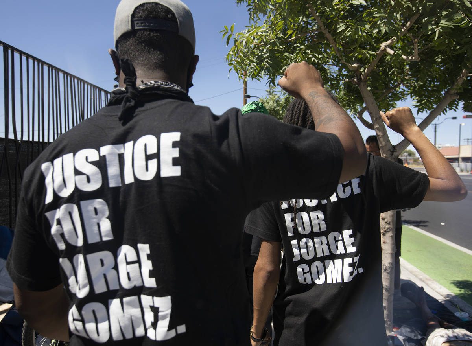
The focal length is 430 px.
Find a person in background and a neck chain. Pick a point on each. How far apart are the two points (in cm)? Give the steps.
Person in background: pixel (398, 217), depth ≈ 346.5 cm
Neck chain: pixel (158, 84), depth ≈ 97.6 cm
Gap in the image plane ≈ 160.1 cm
Depth gap = 346.5 - 97.6 = 248.9 cm
Total distance = √(gap in the image plane² + depth gap²) = √(160.1² + 248.9²) = 295.9 cm
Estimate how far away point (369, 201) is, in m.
1.450
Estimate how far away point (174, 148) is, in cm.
90.3
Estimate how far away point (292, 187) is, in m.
0.946
